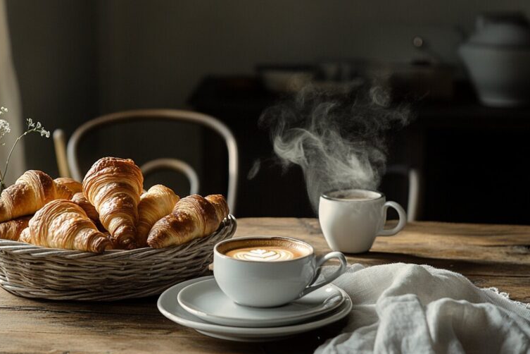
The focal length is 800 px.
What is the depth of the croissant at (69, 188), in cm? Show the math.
Edges: (55, 188), (82, 188)
Real size ≈ 4.4 cm
Apparent size = 82 − 55 = 27 px
Depth = focal length × real size ÷ apparent size = 800 × 4.4 ÷ 27 = 130.4 cm
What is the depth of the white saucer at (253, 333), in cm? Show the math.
Edges: (156, 303), (346, 316)
Real size ≈ 23.1 cm
Apparent size = √((346 − 156)² + (316 − 303)²) = 190 px
Depth = focal length × real size ÷ apparent size = 800 × 23.1 ÷ 190 = 97.3 cm
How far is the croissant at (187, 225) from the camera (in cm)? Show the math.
Edges: (147, 237), (229, 209)
Real size ≈ 12.3 cm
Apparent size = √((229 − 147)² + (237 − 209)²) = 87 px
Depth = focal length × real size ÷ apparent size = 800 × 12.3 ÷ 87 = 113.1 cm
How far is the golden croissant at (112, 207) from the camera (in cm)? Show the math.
Edges: (115, 157), (116, 245)
Real size ≈ 13.1 cm
Apparent size = √((116 − 115)² + (245 − 157)²) = 88 px
Depth = focal length × real size ÷ apparent size = 800 × 13.1 ÷ 88 = 119.1 cm
